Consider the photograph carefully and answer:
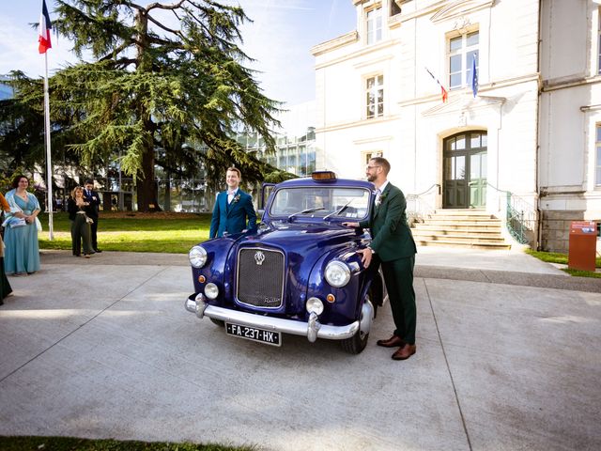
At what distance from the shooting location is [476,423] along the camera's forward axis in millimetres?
2393

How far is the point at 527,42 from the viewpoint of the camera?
11.4 meters

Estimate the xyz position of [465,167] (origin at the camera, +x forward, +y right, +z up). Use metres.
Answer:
(13.27, 6.46, 2.26)

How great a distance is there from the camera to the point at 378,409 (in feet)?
8.34

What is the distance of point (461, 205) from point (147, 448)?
13.5 m

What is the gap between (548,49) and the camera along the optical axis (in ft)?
39.5

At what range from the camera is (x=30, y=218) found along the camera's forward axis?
246 inches

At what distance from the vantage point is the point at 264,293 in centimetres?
323

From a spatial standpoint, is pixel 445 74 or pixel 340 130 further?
pixel 340 130

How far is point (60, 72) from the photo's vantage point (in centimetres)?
1789

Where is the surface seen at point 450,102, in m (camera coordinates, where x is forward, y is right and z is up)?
(12.85, 5.69, 4.66)

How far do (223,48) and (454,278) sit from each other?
790 inches

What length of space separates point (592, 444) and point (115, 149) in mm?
20909

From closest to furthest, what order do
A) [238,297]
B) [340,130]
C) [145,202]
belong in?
[238,297] < [340,130] < [145,202]

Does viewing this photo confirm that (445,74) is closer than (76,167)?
Yes

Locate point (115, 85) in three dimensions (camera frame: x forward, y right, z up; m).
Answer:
(17.34, -9.51, 7.20)

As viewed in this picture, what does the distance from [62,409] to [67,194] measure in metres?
31.4

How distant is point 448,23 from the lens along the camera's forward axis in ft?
42.9

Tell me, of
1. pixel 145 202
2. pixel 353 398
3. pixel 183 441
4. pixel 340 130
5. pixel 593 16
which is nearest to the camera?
pixel 183 441

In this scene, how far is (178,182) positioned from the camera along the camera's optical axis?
93.7ft

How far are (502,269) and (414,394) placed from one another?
18.5 ft

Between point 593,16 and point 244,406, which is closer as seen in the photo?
point 244,406

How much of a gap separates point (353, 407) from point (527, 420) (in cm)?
123
